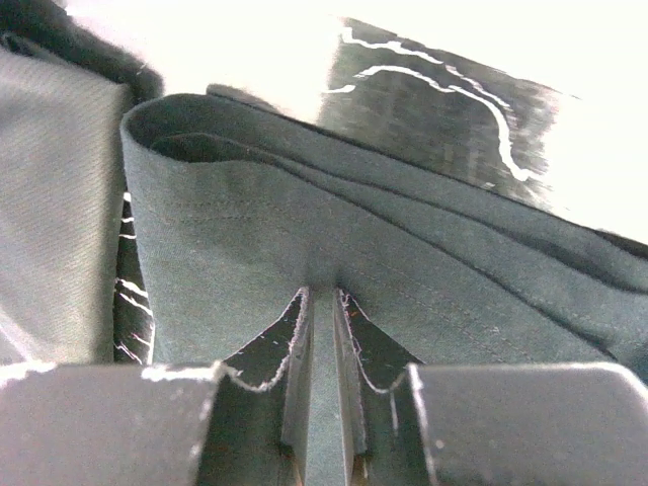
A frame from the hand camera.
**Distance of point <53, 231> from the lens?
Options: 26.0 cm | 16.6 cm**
16.6 cm

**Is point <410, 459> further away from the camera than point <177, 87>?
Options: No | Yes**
No

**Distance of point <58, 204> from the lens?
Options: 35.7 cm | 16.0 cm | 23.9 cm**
16.0 cm

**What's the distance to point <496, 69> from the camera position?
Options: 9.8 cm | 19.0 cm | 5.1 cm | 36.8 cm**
9.8 cm

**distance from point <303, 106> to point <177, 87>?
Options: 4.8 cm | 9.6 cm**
4.8 cm

